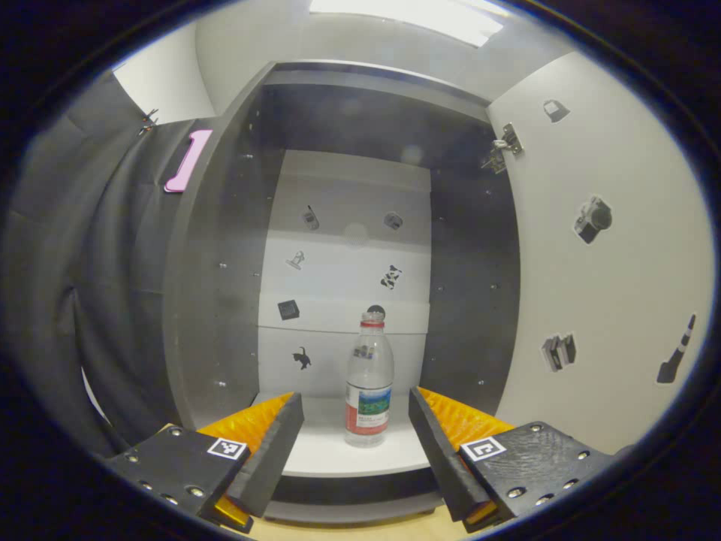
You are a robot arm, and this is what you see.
Quick one: the point at [410, 267] nearer the lens than the point at [242, 237]? (yes/no)
Answer: No
Quick one: the point at [506, 157] nearer the lens than the point at [384, 152]? (yes/no)
Answer: Yes
Quick one: the point at [264, 440] nearer the lens than the point at [506, 188]? (yes/no)
Answer: Yes
how far apart the point at [506, 157] and the point at [506, 188]
[mm]
Answer: 55 millimetres
Find the real distance, not the image one, between the point at [159, 324] and the point at [384, 152]. [mm]
Answer: 822 millimetres
Straight-line distance, the point at [264, 440] to the point at [242, 237]? [mm]
Answer: 313 millimetres
What's the distance from my viewpoint to the point at [159, 324]? [mm]
Answer: 514 millimetres
